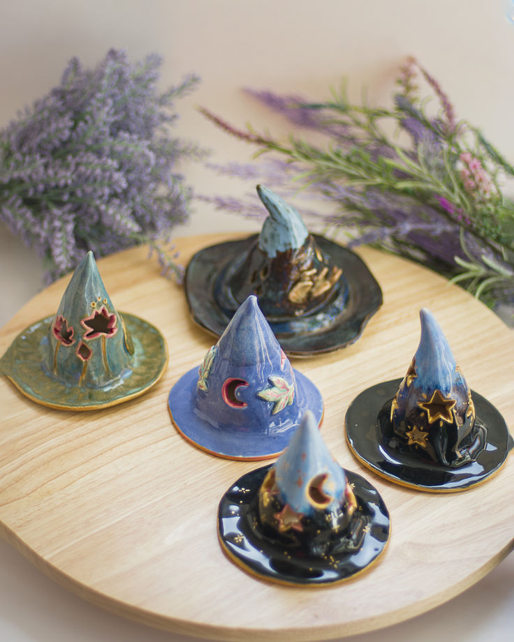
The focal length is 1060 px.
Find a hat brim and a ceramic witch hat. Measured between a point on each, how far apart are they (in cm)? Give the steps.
Hat brim: at (285, 333), depth ~ 75.6 cm
Ceramic witch hat: at (285, 282), depth ~ 76.2 cm
Gap in the image plane ~ 3.7 cm
Depth gap = 76.2 - 75.6 = 0.6 cm
Total distance = sqrt(gap in the image plane**2 + depth gap**2) = sqrt(3.7**2 + 0.6**2) = 3.7 cm
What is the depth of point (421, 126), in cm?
88.0
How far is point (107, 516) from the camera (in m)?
0.636
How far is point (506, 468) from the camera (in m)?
0.662
